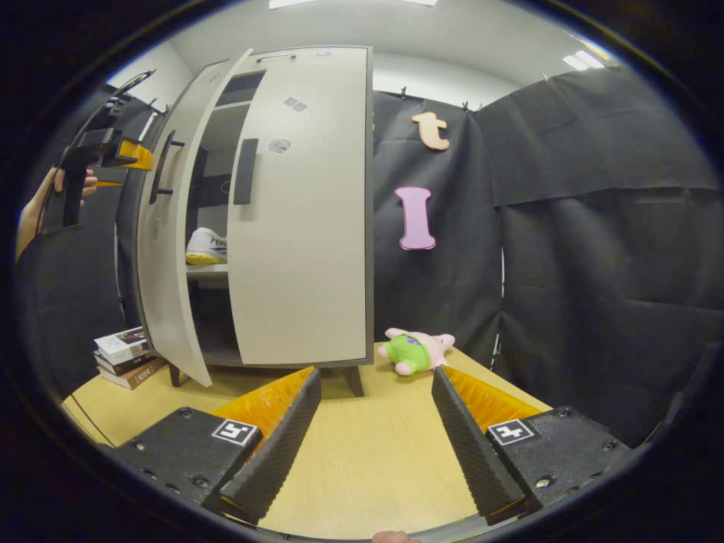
Going straight from the pale shoe cabinet at [299, 226] to the yellow sole at [203, 259] covers 17.3 cm.
The camera is separated from the yellow sole at [203, 259] by 33.2 cm.
The z-distance from the camera to the table at [370, 460] is 25.4 cm.
Comparing the pale shoe cabinet at [299, 226] and the spot at pixel [200, 170], the more distant object is the spot at pixel [200, 170].
Between the spot at pixel [514, 305] and the spot at pixel [347, 458], the nearer to the camera turns out to be the spot at pixel [347, 458].
Relative to the camera, the spot at pixel [343, 325] sits at a depth of 39.4 cm.
